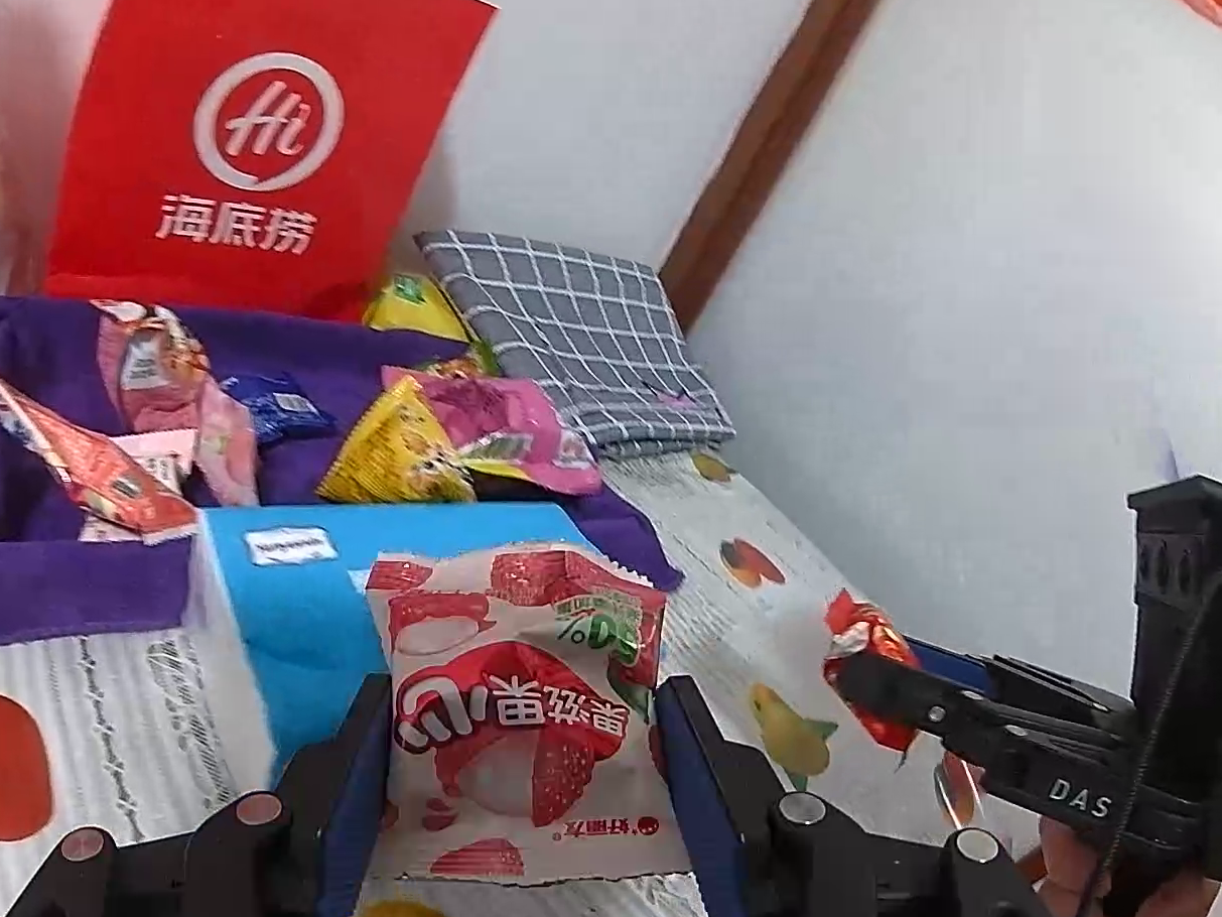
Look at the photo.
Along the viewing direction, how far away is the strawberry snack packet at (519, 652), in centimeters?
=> The strawberry snack packet at (519, 652) sits about 10.2 centimeters away.
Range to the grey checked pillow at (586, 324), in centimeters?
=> Looks like 56.9 centimeters.
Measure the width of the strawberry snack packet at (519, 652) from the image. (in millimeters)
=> 44 millimeters
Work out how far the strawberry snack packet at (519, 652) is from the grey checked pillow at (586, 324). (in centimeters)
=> About 51.8 centimeters.
